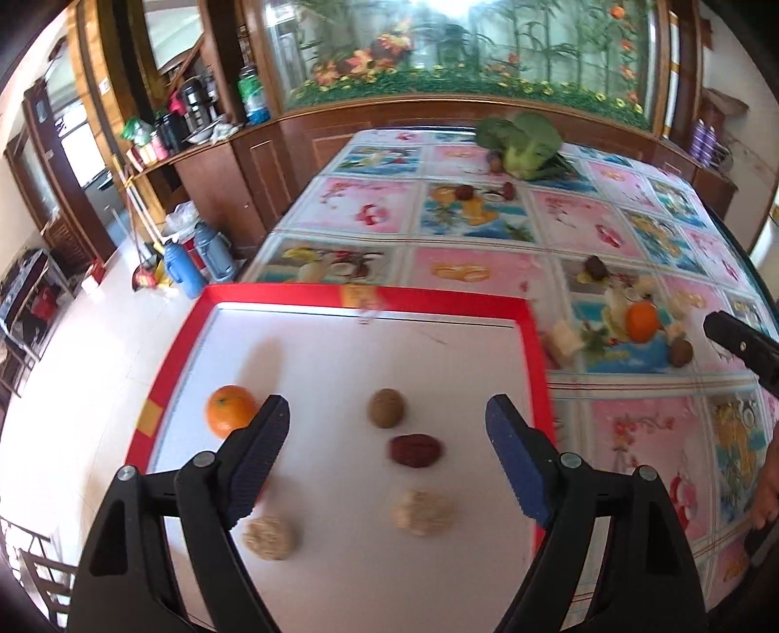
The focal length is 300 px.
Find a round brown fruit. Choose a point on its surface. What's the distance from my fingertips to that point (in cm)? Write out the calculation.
Where the fingertips would meet: at (386, 399), depth ≈ 13.1 cm
Round brown fruit: at (386, 408), depth ≈ 16.4 cm
Ahead = object depth - fingertip depth = 16.4 - 13.1 = 3.3 cm
Right of the fingertips ≈ 0.0 cm
Down from the fingertips ≈ 1.4 cm
Total distance = √(ahead² + right² + down²) = √(3.3² + 0.0² + 1.4²) = 3.6 cm
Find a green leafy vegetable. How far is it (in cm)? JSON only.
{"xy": [526, 141], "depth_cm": 33.0}
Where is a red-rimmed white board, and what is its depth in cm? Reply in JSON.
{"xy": [292, 295], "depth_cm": 22.8}
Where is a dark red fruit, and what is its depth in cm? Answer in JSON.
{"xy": [415, 451], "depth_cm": 15.1}
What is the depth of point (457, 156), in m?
0.44
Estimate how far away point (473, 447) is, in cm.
16.2
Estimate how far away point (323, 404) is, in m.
0.19
